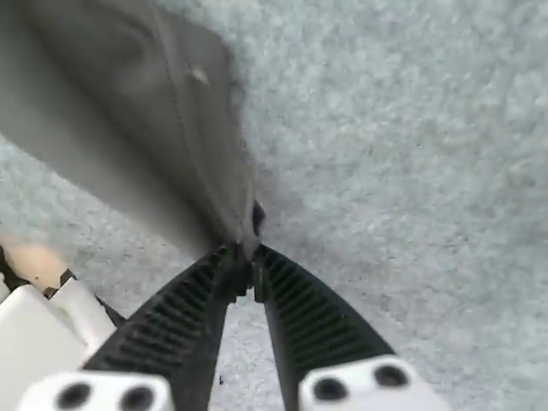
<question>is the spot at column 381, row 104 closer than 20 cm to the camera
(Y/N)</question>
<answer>Y</answer>
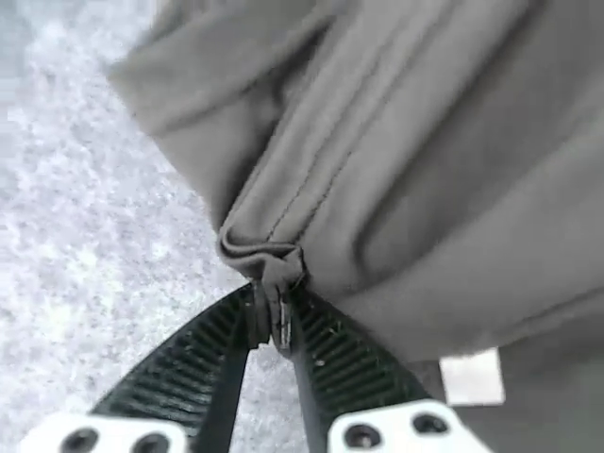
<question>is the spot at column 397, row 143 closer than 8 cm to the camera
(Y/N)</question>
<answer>N</answer>
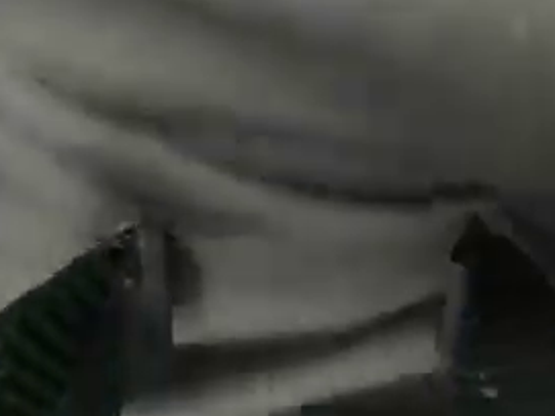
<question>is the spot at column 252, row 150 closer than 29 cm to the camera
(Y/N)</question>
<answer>Y</answer>
